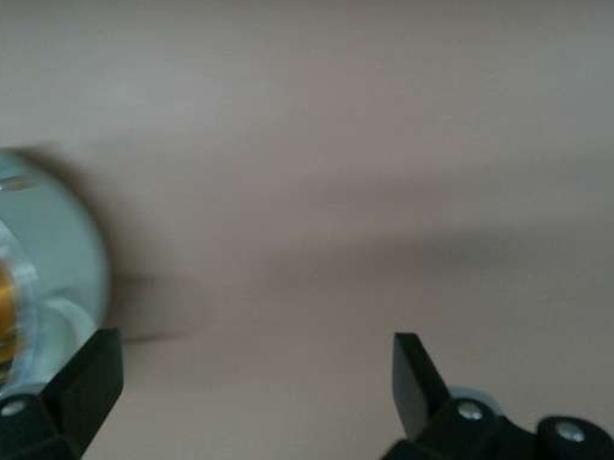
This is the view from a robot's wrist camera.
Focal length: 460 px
> How far forward of the tool tip is the pot located at (50, 245), along the tool axis? Answer in a sentence.
Along the tool axis, the pot located at (50, 245) sits beyond the tool tip by 21.2 centimetres.
> I need to line up with the pot located at (50, 245). How far sideways? Answer in a sentence.
Compared with the fingertips, the pot located at (50, 245) sits off to the side by 18.4 centimetres left.
